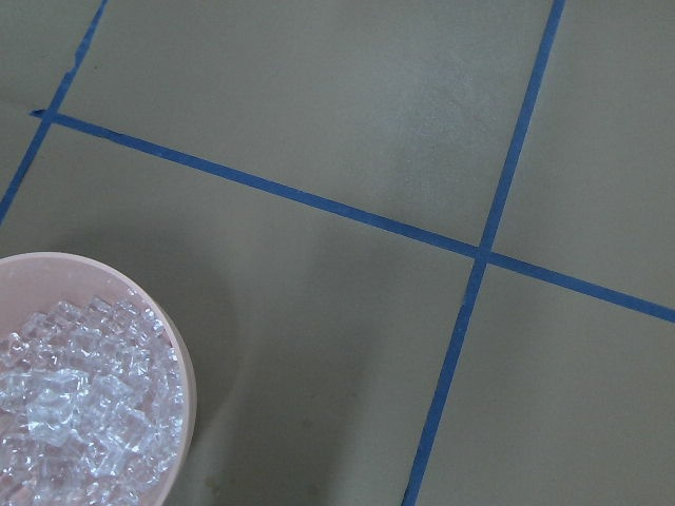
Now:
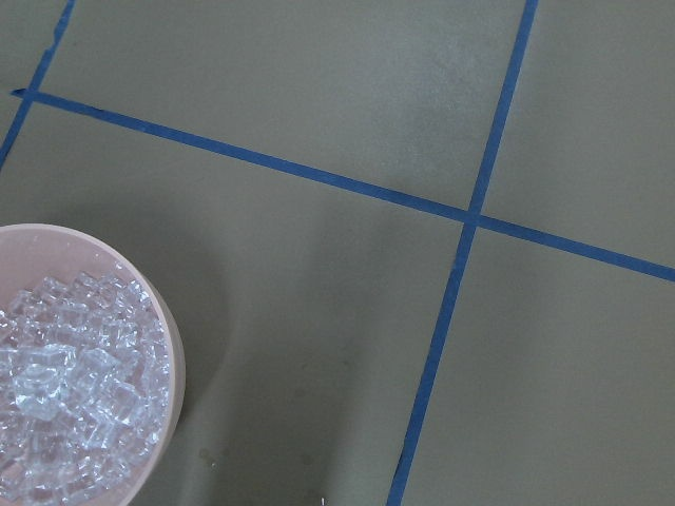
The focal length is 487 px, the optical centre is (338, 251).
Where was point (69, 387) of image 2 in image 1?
[81, 414]
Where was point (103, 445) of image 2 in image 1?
[112, 472]
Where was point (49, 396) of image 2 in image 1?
[61, 423]
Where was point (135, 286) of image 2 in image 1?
[149, 313]
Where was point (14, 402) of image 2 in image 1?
[25, 425]
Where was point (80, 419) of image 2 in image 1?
[90, 444]
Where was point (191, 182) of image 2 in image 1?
[206, 209]
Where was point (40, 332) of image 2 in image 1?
[53, 357]
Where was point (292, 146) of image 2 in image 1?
[307, 176]
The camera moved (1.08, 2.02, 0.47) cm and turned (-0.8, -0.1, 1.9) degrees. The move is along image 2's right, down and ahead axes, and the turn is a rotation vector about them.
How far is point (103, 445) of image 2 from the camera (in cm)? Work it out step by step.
In image 1: (112, 472)
Lens distortion: small
Without the rotation = (112, 472) rotated by (0.8, 0.1, -1.9) degrees = (122, 471)
Disparity in y = 471 - 445 = 26 px
Pixels from centre = 471 - 251 = 220 px
Depth = (focal length × move down - pixels from centre × move ahead) / disparity = (487 × 2.02 - 220 × 0.47) / 26 = (983.74 - 103.4) / 26 = 880.34 / 26 = 33.9 cm
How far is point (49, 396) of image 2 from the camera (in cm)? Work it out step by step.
In image 1: (61, 423)
Lens distortion: small
Without the rotation = (61, 423) rotated by (0.8, 0.1, -1.9) degrees = (69, 424)
Disparity in y = 424 - 396 = 28 px
Pixels from centre = 424 - 251 = 173 px
Depth = (focal length × move down - pixels from centre × move ahead) / disparity = (487 × 2.02 - 173 × 0.47) / 28 = (983.74 - 81.31) / 28 = 902.43 / 28 = 32.2 cm
